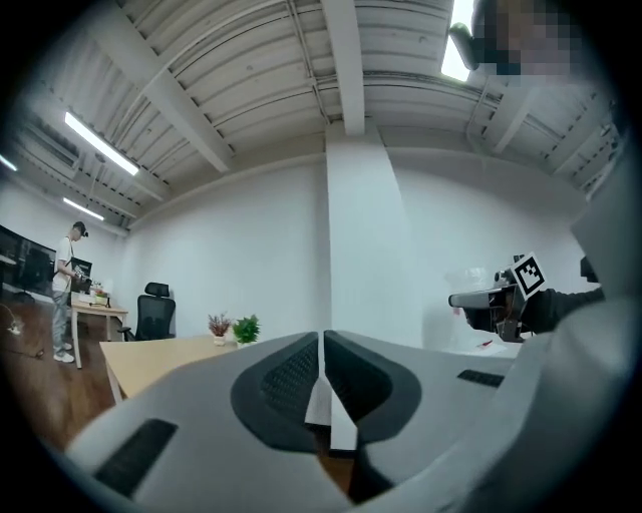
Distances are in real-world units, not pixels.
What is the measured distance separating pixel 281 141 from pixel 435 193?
2374 millimetres

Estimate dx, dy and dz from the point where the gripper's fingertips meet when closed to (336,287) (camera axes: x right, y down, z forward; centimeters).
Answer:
(10.4, 20.1, 114.8)

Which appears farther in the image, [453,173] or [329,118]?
[329,118]

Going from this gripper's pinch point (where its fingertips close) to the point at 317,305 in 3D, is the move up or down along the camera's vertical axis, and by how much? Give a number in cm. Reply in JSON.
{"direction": "down", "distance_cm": 45.9}

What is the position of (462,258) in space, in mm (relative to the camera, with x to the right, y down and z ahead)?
(1423, 9, 1219)

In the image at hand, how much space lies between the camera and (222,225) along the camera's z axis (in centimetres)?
202.2

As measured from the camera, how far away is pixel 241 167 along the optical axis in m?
2.070

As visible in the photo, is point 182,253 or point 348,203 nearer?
point 348,203

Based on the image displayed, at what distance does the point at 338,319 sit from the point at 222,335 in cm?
131.1

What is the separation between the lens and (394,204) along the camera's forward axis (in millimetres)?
1337

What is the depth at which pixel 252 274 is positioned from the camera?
1754 millimetres

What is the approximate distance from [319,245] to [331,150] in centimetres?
120.6

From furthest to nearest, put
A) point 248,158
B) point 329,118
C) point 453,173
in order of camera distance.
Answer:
point 248,158 → point 329,118 → point 453,173

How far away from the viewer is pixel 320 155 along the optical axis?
1902mm

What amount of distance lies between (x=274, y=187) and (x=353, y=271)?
1.683 metres

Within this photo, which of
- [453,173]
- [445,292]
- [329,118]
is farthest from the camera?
[329,118]

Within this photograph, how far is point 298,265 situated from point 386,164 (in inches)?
59.81

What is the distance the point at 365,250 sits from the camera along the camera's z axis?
128.7cm

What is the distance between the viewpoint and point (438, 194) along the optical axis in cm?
142.2

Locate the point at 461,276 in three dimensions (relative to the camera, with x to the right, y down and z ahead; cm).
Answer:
(138.3, 19.0, 119.3)

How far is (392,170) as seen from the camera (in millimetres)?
1441

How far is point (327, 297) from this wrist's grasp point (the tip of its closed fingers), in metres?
1.507

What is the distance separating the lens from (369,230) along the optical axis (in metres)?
1.323

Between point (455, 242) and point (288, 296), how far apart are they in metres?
1.894

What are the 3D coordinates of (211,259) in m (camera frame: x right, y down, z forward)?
(-1.629, 0.028, 1.904)

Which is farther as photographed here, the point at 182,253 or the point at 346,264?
the point at 182,253

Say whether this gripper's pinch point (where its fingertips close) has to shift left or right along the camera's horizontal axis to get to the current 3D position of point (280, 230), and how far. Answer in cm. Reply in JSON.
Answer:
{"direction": "left", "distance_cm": 54.8}
